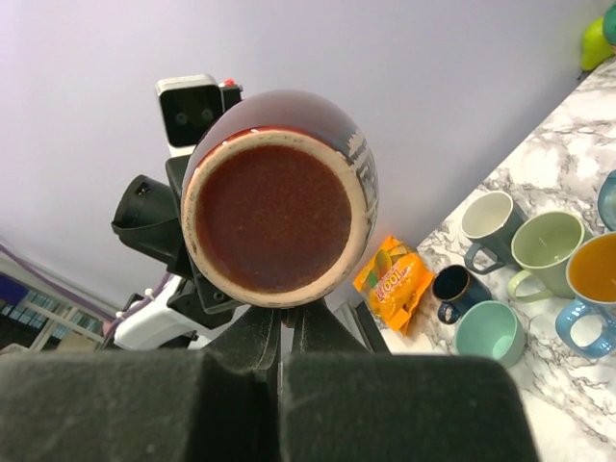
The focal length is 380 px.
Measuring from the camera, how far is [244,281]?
3.74 inches

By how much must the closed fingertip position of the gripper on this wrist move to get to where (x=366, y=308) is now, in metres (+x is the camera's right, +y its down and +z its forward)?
(0.127, 0.144, 0.671)

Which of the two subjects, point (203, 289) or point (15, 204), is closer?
point (203, 289)

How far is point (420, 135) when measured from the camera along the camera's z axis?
2.402 ft

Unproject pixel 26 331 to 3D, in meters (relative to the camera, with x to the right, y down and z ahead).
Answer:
(-1.968, 0.682, 2.585)

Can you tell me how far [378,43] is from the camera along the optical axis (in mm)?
649

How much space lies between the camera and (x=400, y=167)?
0.754 meters

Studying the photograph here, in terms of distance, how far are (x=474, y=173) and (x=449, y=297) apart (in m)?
0.323

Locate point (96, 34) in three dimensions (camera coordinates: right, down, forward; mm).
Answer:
(-331, -308, 578)

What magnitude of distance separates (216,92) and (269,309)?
200 millimetres

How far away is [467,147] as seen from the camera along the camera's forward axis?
0.761 metres

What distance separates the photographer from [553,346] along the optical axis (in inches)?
18.87

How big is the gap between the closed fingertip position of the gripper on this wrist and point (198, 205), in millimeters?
71

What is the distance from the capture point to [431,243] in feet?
2.531

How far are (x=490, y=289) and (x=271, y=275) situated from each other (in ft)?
1.941

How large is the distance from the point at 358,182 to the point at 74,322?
10.645 feet

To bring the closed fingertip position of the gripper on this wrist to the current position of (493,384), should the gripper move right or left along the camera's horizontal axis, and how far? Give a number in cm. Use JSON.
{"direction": "right", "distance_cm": 2.2}

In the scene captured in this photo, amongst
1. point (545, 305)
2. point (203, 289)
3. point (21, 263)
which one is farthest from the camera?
point (21, 263)

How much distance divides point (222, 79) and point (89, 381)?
0.671 m

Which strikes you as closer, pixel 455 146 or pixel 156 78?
pixel 156 78

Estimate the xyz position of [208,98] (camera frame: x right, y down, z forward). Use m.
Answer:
(-0.069, -0.091, 0.255)

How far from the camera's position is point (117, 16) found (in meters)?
0.572

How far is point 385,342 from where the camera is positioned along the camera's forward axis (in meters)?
0.713

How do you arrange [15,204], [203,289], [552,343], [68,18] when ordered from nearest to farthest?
[203,289]
[552,343]
[68,18]
[15,204]

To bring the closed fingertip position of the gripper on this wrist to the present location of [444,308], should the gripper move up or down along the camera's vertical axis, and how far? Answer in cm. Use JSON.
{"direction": "down", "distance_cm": 9.2}

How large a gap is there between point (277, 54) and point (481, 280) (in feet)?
1.662

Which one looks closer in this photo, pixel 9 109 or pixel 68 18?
pixel 68 18
